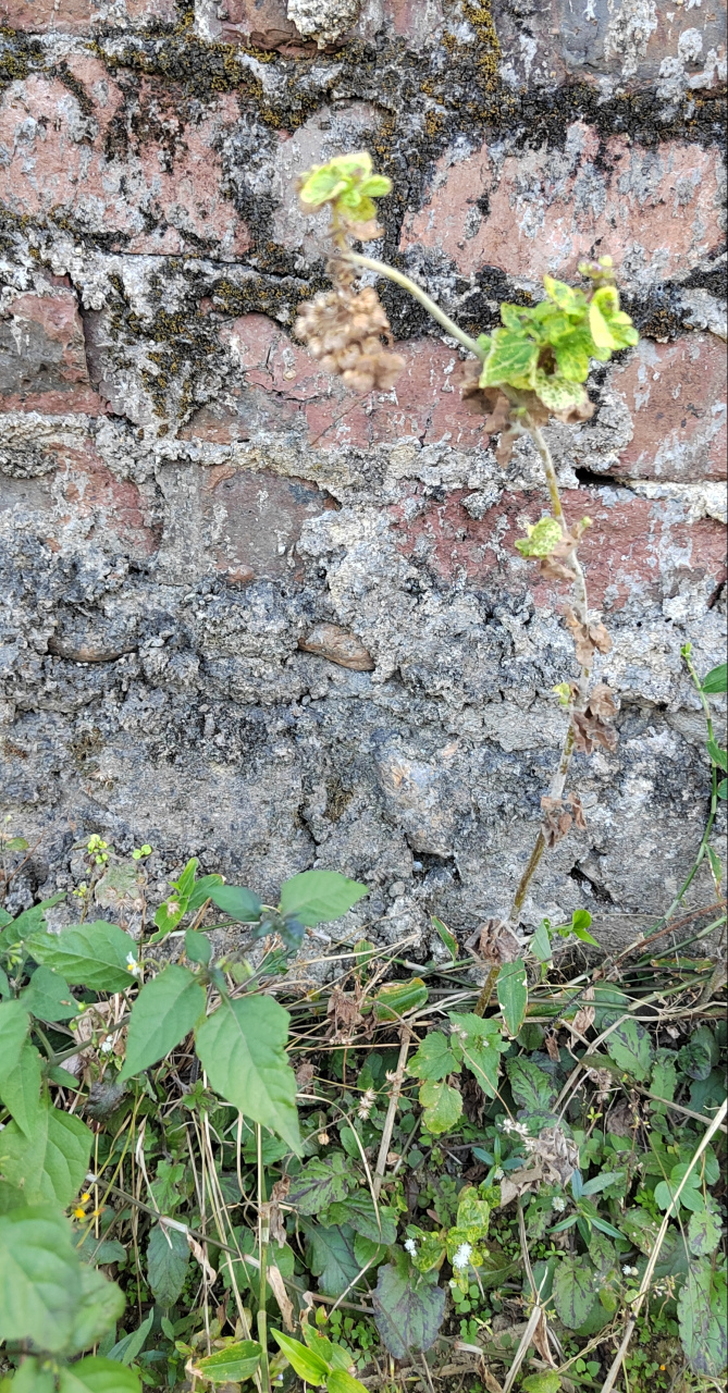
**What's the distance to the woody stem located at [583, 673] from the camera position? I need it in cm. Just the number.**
65.6

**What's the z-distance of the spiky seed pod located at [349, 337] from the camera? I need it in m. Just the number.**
0.553

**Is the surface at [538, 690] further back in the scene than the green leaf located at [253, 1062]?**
yes

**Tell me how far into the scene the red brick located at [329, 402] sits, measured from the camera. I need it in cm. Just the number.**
76.9

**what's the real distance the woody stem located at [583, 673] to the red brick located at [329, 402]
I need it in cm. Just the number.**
31.3

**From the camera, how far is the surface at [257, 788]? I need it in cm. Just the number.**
86.8

